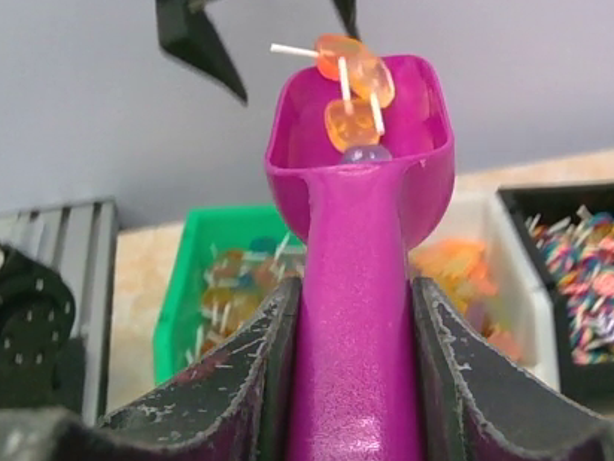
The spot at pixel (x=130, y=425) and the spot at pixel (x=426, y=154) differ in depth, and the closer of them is the spot at pixel (x=130, y=425).
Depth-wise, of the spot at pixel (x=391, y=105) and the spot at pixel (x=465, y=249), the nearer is the spot at pixel (x=391, y=105).
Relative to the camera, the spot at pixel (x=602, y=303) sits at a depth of 44 cm.
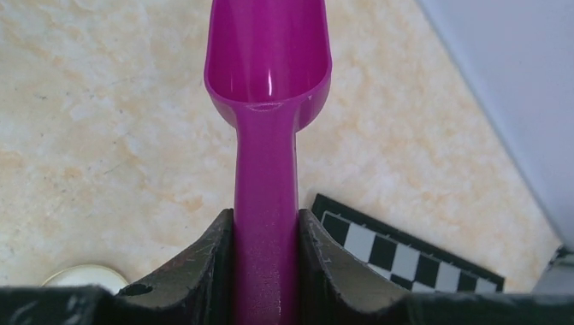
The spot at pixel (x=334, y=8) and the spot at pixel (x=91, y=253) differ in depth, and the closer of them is the spot at pixel (x=91, y=253).
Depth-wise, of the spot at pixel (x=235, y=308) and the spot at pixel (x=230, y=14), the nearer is the spot at pixel (x=235, y=308).
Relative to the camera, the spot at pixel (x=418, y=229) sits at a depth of 49 cm.
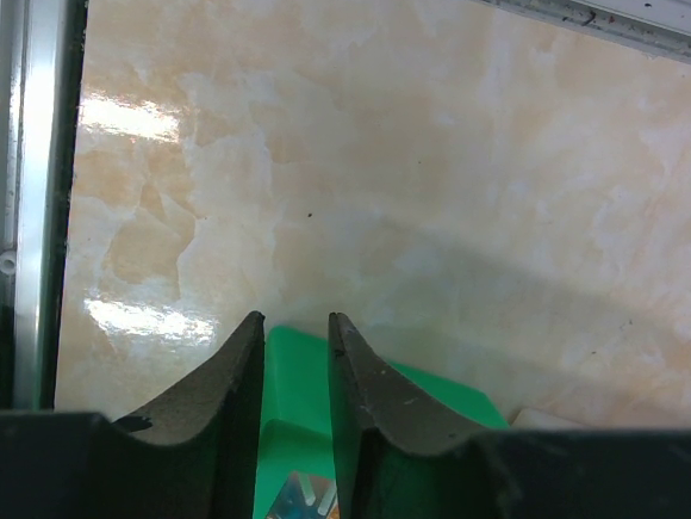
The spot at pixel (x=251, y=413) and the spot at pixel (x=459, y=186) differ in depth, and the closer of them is the spot at pixel (x=251, y=413).
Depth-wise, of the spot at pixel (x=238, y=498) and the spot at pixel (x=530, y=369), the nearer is the spot at pixel (x=238, y=498).
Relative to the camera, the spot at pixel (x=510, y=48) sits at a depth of 18 cm.
